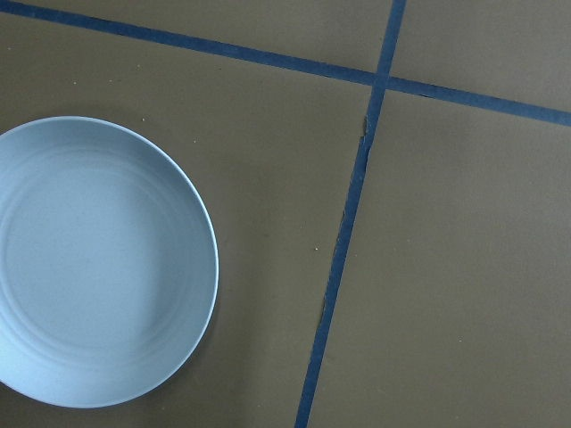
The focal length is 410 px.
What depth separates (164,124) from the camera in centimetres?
33.5

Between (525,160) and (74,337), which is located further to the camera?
(74,337)

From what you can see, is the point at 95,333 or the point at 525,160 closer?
the point at 525,160

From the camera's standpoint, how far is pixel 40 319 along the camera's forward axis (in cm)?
34.2

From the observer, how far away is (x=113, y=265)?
0.340m

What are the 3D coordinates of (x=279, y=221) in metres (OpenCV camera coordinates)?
(-0.006, 0.007, 0.335)

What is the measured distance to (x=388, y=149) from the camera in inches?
12.81

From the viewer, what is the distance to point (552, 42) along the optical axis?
31.2cm

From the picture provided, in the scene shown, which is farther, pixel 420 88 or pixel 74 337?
pixel 74 337

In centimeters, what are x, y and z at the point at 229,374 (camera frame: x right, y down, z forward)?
(-4.8, 13.6, 34.6)

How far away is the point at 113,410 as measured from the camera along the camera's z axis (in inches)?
13.97

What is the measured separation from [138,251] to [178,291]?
46 mm

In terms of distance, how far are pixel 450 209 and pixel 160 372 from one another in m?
0.264

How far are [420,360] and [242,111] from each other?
0.813 ft

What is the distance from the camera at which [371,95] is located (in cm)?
32.3

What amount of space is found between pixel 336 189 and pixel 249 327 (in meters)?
0.135

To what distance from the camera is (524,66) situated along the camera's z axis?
315 millimetres

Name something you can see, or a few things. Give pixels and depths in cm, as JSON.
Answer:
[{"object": "blue plate", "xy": [93, 268], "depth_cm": 34.1}]
